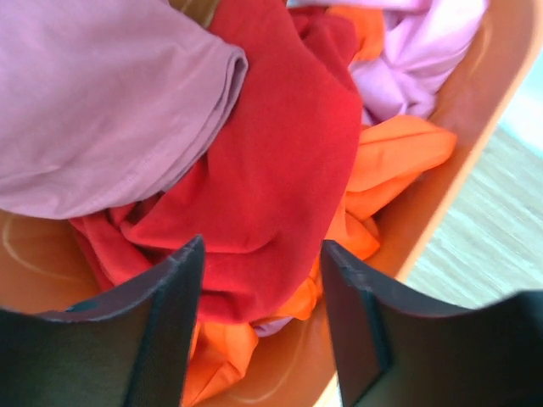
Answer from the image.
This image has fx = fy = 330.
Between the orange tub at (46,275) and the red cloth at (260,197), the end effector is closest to the red cloth.
